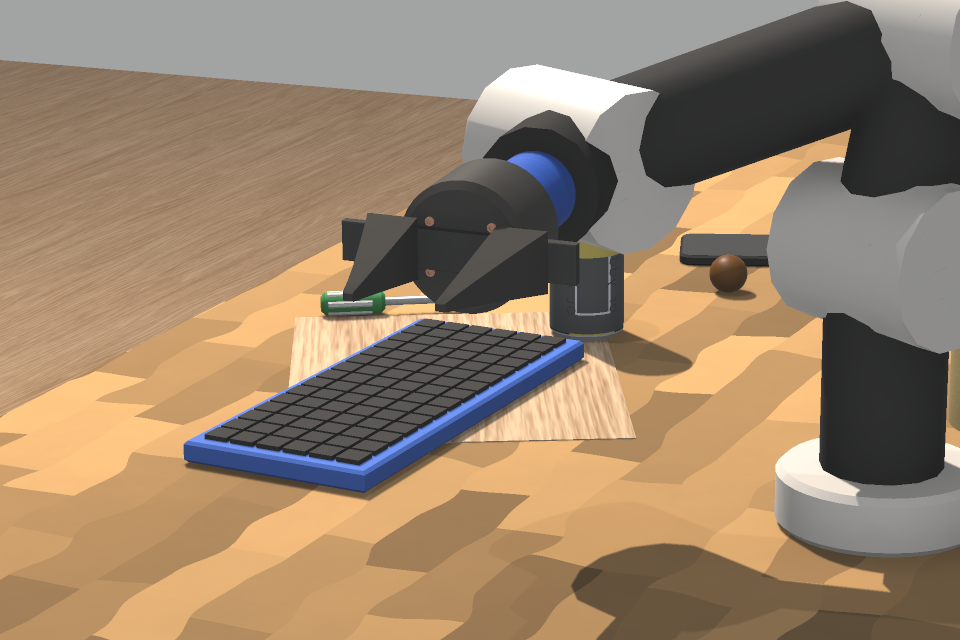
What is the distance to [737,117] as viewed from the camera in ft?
4.86

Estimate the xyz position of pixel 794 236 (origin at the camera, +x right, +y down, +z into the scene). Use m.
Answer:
(0.176, -0.047, 1.501)

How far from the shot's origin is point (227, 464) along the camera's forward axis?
1646 millimetres

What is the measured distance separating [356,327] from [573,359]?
7.20 inches

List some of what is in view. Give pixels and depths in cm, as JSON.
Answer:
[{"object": "keyboard", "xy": [384, 404], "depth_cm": 171.3}, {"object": "screwdriver", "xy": [365, 305], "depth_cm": 196.0}]

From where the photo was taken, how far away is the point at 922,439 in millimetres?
1506

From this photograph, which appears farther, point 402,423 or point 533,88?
point 402,423

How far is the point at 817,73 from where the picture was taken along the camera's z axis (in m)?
1.47

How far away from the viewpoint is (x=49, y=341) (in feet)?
15.74

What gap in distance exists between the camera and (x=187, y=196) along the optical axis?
19.129 feet

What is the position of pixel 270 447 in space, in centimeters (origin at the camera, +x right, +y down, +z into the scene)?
(-12.8, 7.8, 163.9)

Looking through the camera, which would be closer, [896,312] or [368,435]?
[896,312]

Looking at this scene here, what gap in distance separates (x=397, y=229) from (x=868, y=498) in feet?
1.07

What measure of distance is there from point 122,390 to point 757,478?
0.45 meters

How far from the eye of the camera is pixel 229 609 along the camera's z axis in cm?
143.7

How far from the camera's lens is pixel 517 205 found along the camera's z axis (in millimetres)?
1360

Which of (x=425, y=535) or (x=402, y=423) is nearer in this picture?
(x=425, y=535)

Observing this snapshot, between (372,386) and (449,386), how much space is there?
5.0 centimetres
